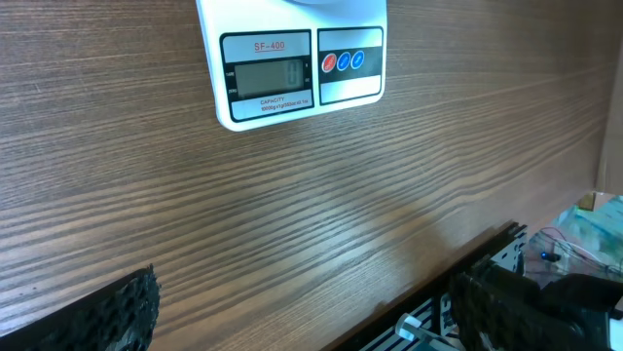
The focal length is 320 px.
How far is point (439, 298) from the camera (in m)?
0.400
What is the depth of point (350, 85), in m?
0.256
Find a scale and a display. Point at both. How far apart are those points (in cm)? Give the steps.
Scale: at (295, 52), depth ≈ 21.9 cm
Display: at (265, 78), depth ≈ 21.2 cm
Gap in the image plane ≈ 2.8 cm
Depth gap = 21.9 − 21.2 = 0.7 cm
Total distance = √(gap in the image plane² + depth gap²) = √(2.8² + 0.7²) = 2.9 cm
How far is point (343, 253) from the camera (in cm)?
31.1
